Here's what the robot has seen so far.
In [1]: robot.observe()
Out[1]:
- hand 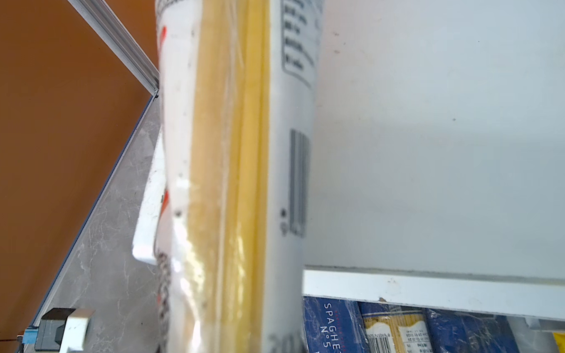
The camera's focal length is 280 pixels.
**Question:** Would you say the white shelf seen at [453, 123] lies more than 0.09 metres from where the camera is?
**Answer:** yes

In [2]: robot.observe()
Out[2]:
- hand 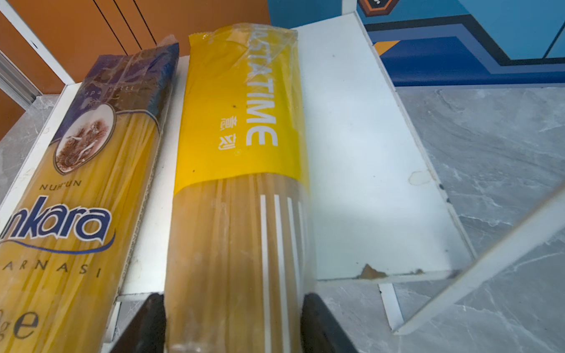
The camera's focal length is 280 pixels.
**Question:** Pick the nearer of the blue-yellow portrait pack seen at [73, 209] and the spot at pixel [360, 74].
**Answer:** the blue-yellow portrait pack seen at [73, 209]

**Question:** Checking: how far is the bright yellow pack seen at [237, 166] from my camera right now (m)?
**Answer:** 0.127 metres

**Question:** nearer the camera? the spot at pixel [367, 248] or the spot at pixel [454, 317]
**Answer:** the spot at pixel [367, 248]

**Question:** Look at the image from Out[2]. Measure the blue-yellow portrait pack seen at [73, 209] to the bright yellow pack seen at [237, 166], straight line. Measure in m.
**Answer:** 0.092 metres

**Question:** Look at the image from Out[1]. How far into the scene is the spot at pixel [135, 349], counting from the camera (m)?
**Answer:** 0.454 metres

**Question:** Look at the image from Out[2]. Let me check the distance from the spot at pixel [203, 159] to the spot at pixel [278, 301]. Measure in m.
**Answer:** 0.069 metres

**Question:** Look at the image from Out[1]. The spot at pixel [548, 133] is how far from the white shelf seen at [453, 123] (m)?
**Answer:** 0.031 metres

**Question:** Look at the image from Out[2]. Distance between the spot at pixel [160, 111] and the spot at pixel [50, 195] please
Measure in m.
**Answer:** 0.083 metres

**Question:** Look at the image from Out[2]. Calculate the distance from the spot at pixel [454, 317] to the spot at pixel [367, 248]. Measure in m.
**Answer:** 0.182 metres

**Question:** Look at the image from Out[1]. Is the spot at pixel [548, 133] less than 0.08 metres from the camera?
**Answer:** no

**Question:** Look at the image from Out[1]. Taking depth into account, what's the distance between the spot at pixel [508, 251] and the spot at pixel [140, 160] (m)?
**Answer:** 0.637 metres

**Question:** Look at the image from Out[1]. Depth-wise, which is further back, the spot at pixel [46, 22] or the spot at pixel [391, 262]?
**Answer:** the spot at pixel [46, 22]

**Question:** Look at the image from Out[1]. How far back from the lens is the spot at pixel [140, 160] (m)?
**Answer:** 0.603 metres

